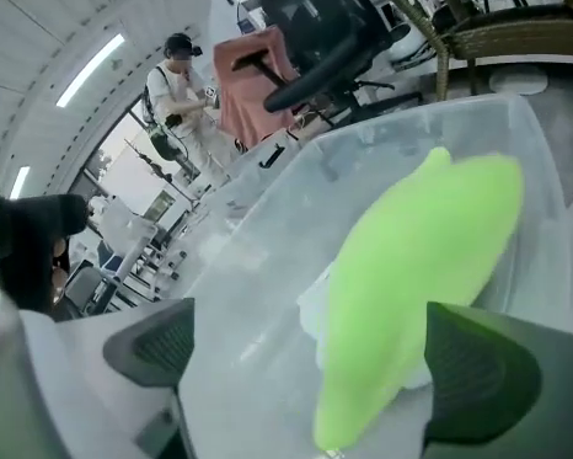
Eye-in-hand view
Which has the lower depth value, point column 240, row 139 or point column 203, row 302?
point column 203, row 302
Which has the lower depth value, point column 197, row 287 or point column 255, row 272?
point column 197, row 287
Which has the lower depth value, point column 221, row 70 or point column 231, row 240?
point column 231, row 240
